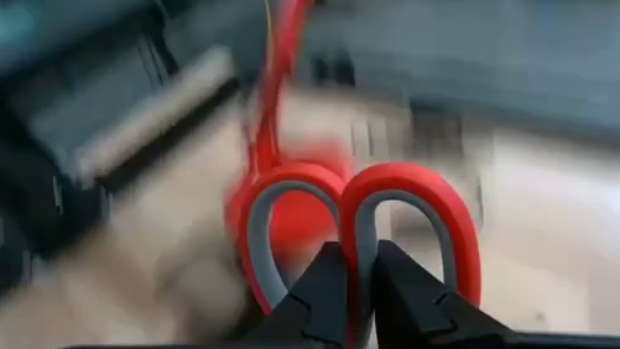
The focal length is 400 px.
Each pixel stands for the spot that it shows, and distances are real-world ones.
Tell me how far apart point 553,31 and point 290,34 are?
7.162 ft

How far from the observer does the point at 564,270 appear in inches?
11.72

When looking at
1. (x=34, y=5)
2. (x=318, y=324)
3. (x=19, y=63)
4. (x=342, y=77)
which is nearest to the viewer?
(x=318, y=324)

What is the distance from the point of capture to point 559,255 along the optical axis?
307 mm

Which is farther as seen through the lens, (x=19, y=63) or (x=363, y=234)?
(x=19, y=63)

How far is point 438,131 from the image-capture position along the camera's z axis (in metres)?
0.435

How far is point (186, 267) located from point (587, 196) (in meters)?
0.384

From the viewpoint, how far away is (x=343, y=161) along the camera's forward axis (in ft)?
1.396

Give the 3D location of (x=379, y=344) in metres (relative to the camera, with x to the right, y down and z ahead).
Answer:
(0.014, 0.034, 0.078)

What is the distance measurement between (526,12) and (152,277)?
2543mm

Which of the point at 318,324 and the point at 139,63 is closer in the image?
the point at 318,324

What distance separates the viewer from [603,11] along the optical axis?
2080 millimetres

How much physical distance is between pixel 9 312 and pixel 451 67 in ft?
6.875

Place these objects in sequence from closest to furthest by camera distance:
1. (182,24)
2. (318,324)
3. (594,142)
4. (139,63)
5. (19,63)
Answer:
(318,324)
(594,142)
(19,63)
(139,63)
(182,24)

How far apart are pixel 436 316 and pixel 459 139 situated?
0.389 m

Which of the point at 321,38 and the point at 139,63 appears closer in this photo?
the point at 321,38

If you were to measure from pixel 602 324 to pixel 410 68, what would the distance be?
207.5 cm

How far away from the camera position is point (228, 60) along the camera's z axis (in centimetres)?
73.7

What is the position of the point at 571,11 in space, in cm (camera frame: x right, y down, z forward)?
(141.4, -88.0, 215.8)

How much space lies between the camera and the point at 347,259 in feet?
0.303

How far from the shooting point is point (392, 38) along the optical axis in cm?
249.0

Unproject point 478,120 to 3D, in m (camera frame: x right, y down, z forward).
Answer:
(0.186, -0.059, 0.441)

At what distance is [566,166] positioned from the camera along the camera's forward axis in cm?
36.7
